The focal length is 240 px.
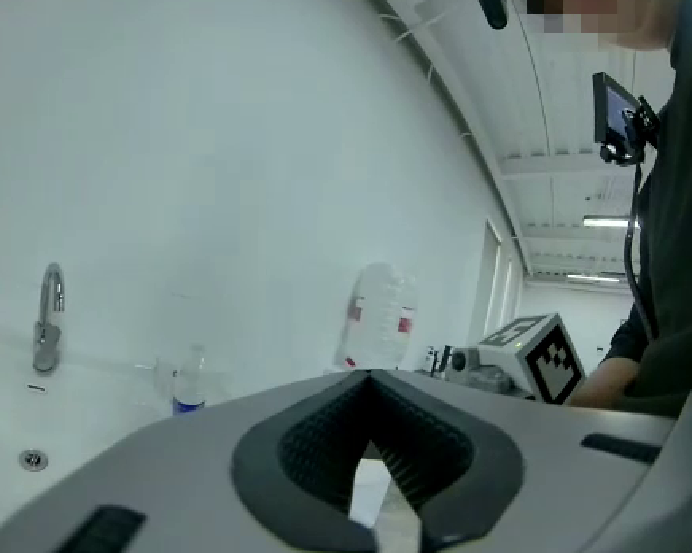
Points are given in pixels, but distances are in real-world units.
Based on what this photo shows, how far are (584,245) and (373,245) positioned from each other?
398.7cm

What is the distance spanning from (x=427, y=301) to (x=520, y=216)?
2.721 meters

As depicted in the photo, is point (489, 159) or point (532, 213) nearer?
point (489, 159)

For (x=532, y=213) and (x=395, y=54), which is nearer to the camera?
(x=395, y=54)

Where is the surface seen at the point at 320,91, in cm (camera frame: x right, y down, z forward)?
(-11.7, -74.9, 81.6)

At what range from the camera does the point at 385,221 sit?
3.827 feet

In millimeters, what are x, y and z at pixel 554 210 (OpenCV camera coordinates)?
(2815, -857, 2499)

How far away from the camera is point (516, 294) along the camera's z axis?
12.443 feet

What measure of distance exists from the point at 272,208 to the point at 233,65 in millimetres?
507

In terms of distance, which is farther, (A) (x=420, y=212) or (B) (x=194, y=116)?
(A) (x=420, y=212)

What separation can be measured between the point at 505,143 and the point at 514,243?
2.093 m

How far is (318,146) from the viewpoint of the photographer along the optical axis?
0.857m

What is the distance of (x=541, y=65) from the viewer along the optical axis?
99.0 centimetres

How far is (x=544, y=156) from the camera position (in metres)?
1.778

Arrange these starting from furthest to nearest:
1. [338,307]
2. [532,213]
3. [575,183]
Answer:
[532,213]
[575,183]
[338,307]

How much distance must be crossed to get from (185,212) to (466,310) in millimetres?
2257

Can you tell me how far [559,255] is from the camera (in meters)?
3.348

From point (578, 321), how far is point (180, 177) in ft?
18.132

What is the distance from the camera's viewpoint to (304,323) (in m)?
0.909

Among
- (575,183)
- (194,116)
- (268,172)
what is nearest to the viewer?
(194,116)

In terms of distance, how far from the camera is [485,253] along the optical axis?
2.613 meters

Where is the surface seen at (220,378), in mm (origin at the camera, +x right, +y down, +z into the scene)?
(-402, 330, 706)

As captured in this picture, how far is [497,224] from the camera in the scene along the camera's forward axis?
8.906 feet
